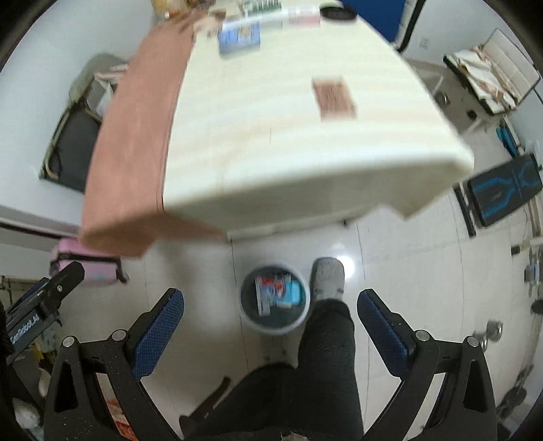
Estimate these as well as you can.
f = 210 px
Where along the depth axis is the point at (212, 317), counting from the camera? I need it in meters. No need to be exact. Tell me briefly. Depth: 0.95 metres.
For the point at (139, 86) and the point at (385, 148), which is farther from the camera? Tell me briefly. Probably the point at (139, 86).
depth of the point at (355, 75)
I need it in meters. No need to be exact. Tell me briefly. Depth: 0.24 metres.
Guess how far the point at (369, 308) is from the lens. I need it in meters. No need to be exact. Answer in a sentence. Its depth is about 0.10 metres.
